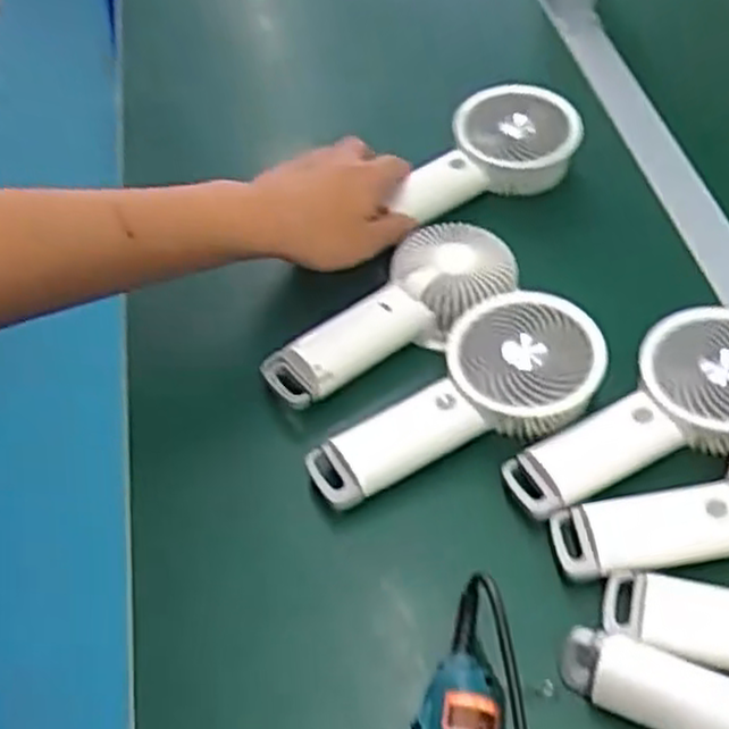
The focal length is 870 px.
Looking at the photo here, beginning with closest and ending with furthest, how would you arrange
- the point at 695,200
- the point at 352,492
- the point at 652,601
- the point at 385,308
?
1. the point at 652,601
2. the point at 352,492
3. the point at 385,308
4. the point at 695,200

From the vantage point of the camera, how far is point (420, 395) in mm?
504

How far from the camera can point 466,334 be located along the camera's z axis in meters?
0.52

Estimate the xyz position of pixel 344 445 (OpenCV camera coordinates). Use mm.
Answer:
(-10, 45, 486)

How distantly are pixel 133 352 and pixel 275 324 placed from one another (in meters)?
0.10

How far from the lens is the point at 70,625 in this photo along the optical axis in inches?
44.67

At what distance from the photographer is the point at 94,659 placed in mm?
1121

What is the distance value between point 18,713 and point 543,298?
938 millimetres

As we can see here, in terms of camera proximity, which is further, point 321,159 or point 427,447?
point 321,159

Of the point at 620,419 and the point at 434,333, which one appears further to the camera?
the point at 434,333

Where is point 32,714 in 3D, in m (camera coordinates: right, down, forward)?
(-0.420, 0.445, 1.119)

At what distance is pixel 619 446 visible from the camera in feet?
1.58

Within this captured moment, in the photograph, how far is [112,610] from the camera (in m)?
1.13

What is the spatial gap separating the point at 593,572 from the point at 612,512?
3.6cm

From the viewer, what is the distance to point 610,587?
1.445 ft

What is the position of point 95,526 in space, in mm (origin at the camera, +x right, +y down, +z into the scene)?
(-340, 207, 1131)

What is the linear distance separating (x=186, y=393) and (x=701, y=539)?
0.35 m

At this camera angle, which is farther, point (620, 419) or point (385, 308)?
point (385, 308)

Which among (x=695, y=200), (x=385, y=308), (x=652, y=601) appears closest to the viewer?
(x=652, y=601)

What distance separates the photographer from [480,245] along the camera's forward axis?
0.57 metres

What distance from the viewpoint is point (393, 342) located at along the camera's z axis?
22.09 inches

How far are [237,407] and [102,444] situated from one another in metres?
0.57

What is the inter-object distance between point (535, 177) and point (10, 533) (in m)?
0.86
